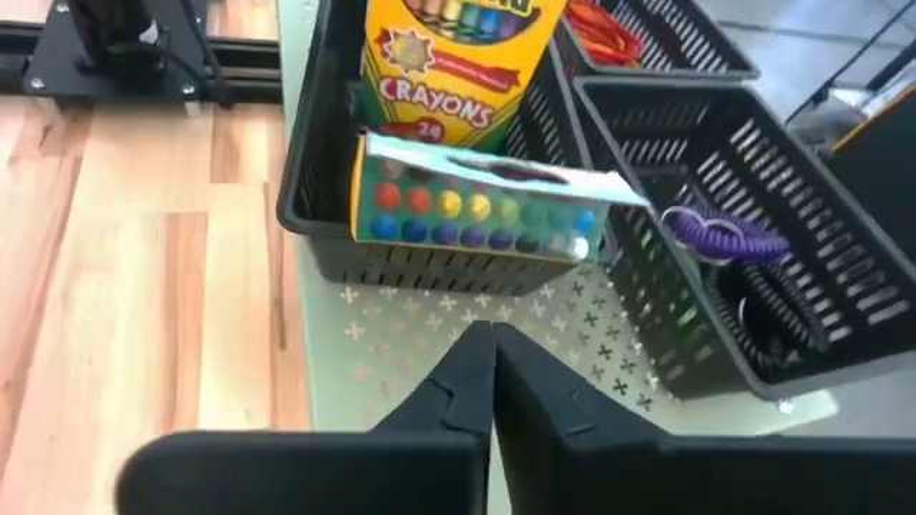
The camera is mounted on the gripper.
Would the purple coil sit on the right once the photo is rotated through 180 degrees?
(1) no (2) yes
(1)
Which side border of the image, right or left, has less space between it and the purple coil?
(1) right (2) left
(1)
